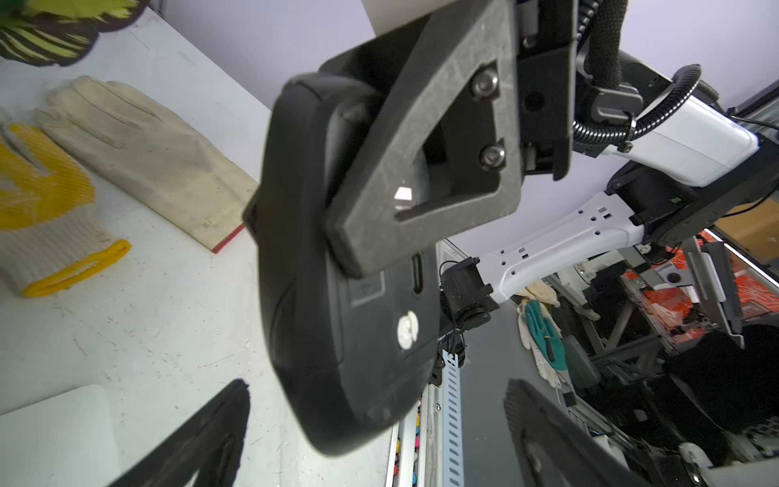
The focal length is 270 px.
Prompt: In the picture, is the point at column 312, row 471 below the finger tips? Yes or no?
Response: Yes.

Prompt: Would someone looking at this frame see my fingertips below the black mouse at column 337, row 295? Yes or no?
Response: Yes.

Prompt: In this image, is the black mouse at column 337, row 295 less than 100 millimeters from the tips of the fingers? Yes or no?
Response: Yes.

